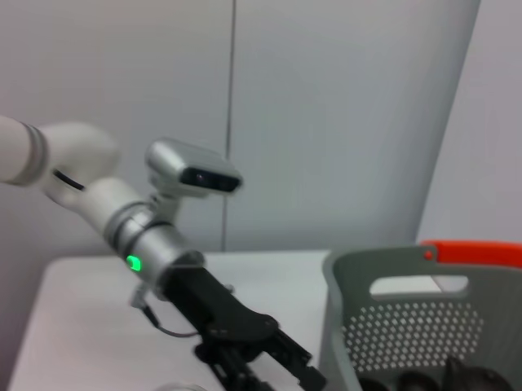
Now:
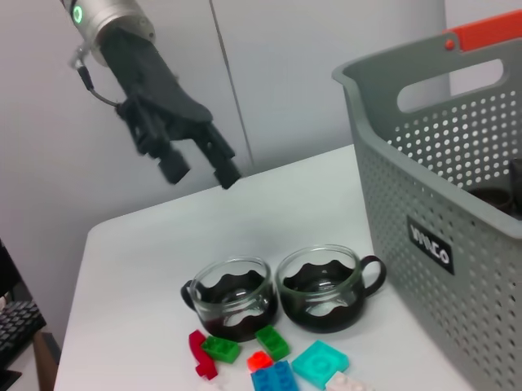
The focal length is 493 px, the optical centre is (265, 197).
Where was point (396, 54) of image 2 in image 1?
[382, 254]
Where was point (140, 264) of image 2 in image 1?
[87, 335]
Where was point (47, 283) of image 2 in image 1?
out of view
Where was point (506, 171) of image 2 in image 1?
[443, 363]
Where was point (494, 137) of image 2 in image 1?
[441, 334]
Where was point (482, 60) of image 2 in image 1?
[452, 274]
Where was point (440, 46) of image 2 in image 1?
[421, 254]
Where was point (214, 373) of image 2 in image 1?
out of view
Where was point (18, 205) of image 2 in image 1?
out of view
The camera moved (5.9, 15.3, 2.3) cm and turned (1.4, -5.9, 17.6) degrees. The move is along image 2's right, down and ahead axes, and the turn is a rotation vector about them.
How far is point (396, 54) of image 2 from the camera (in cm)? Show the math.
Match in image 1: (382, 254)
Lens distortion: small
With the camera's turn undone = (382, 254) rotated by (-1.4, 5.9, -17.6) degrees = (451, 221)
Parallax in y = 221 − 54 = 167 px
Pixels from centre = 221 − 197 = 24 px
Depth = (focal length × move down − pixels from centre × move ahead) ÷ parallax = (493 × 15.3 − 24 × 2.3) ÷ 167 = (7542.9 − 55.2) ÷ 167 = 7487.7 ÷ 167 = 44.8 cm
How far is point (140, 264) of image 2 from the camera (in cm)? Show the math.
Match in image 1: (87, 335)
Lens distortion: small
With the camera's turn undone = (87, 335) rotated by (-1.4, 5.9, -17.6) degrees = (191, 383)
Parallax in y = 383 − 264 = 119 px
Pixels from centre = 383 − 197 = 186 px
Depth = (focal length × move down − pixels from centre × move ahead) ÷ parallax = (493 × 15.3 − 186 × 2.3) ÷ 119 = (7542.9 − 427.8) ÷ 119 = 7115.1 ÷ 119 = 59.8 cm
